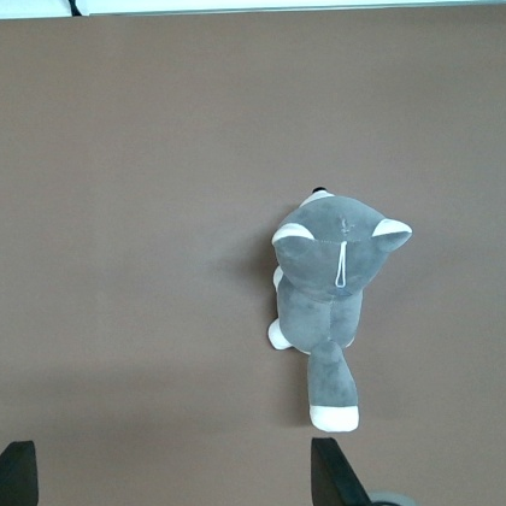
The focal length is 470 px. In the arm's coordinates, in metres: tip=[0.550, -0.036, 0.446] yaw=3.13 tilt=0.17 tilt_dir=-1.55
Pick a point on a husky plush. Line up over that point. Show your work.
Husky plush: at (331, 242)
Where the gripper would land: (196, 343)
Gap right in the image ~ 0.139 m
Gap up in the image ~ 0.111 m
Image right, in the arm's axes = (cos(yaw), sin(yaw)) = (cos(3.13), sin(3.13)) = (-1.000, 0.012)
Image up, in the arm's axes = (-sin(yaw), cos(yaw)) = (-0.012, -1.000)
Move = gap right * image right + gap up * image up = 0.139 * (-1.000, 0.012) + 0.111 * (-0.012, -1.000) = (-0.140, -0.109) m
New position = tip + move = (0.550, -0.036) + (-0.140, -0.109) = (0.410, -0.145) m
Length of the move = sqrt((-0.140)**2 + (-0.109)**2) = 0.177 m
Lined up already (within 0.02 m)? 0.177 >= 0.02, so no
